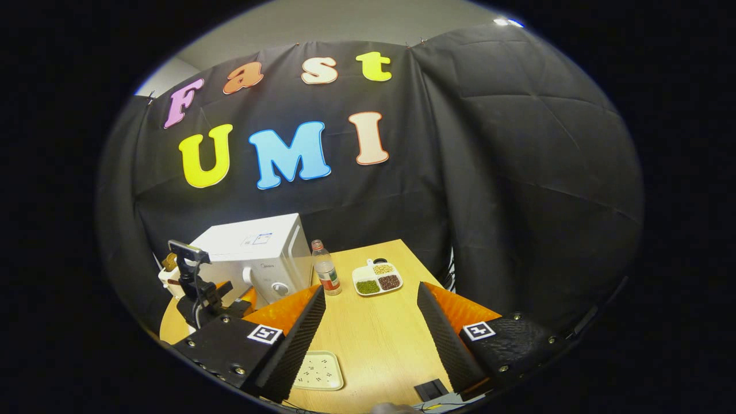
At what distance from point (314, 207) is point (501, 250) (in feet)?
2.71

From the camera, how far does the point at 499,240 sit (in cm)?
57.3

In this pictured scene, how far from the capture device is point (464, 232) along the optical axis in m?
0.70

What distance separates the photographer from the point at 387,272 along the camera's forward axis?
0.58 m

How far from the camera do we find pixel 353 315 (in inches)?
16.80

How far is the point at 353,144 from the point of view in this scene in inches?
30.77

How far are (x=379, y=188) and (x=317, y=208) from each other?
312 mm

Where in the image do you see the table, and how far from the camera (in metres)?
[373,328], 0.375 metres

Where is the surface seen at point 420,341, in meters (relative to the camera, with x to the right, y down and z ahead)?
(0.120, 0.346, 0.312)

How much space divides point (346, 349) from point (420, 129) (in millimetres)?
1016

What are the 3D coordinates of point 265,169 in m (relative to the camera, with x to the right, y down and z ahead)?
(-0.448, -0.205, 0.684)

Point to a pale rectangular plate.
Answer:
(317, 371)

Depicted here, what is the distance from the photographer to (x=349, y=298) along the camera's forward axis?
1.615 ft

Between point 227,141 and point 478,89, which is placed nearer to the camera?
point 478,89

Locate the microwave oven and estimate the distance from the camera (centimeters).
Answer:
(253, 259), 35.5 centimeters

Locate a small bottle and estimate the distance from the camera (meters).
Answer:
(325, 275), 0.488 meters

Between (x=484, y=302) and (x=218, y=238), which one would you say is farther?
(x=484, y=302)

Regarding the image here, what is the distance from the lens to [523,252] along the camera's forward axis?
0.49 meters

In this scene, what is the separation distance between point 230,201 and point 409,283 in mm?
823

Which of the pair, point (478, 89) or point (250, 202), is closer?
point (478, 89)

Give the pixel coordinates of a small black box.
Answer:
(429,390)

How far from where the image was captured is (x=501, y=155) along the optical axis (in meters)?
0.49
